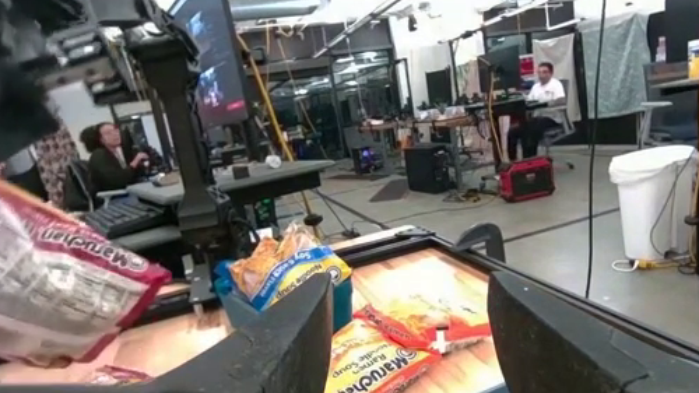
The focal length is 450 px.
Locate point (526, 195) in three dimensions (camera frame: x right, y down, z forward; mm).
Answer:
(1664, -12, 4158)

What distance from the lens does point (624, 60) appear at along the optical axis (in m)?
4.24

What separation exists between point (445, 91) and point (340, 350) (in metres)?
5.45

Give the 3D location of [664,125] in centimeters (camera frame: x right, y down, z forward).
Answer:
(248.5, -56.3, 342.0)

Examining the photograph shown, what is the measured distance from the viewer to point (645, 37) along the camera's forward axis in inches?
161.97

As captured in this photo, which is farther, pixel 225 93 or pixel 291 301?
pixel 225 93

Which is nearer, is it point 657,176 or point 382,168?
point 657,176

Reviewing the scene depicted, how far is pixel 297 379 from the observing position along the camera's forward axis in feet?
0.24

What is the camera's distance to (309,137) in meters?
5.64

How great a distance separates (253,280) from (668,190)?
253.4cm

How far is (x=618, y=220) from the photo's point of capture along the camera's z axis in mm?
3217

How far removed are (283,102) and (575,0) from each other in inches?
144.30

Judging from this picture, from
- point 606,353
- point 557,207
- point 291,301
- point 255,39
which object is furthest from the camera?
point 255,39

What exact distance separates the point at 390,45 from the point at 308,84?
112.8cm

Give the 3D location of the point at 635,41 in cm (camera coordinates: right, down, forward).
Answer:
(271.7, -147.4, 416.2)

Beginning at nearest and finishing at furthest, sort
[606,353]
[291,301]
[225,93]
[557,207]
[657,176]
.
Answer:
1. [606,353]
2. [291,301]
3. [225,93]
4. [657,176]
5. [557,207]

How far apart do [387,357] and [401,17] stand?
18.680 feet

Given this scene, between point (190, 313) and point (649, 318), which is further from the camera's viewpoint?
point (649, 318)

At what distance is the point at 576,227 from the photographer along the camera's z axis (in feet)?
10.46

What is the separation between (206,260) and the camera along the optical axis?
0.79 metres

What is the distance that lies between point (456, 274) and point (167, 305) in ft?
1.51

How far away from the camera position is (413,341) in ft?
1.47

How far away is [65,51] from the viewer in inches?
13.82
